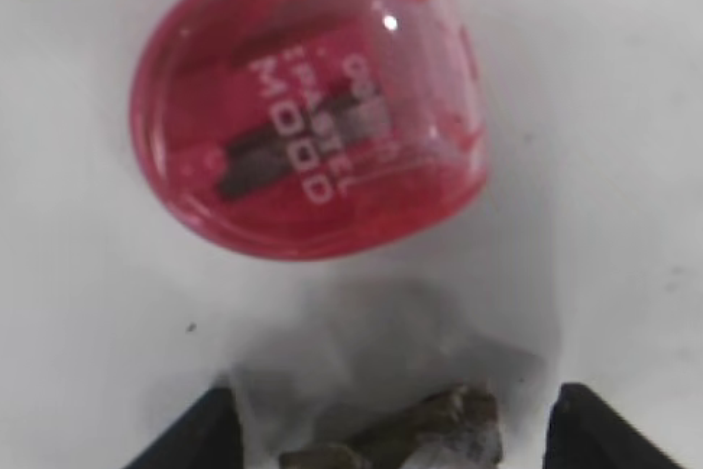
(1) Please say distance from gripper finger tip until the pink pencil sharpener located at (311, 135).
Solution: 2 inches
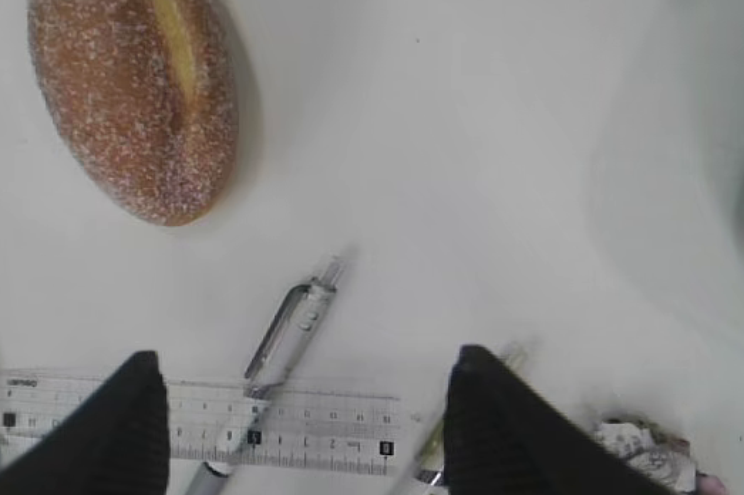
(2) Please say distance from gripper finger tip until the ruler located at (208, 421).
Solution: 6 inches
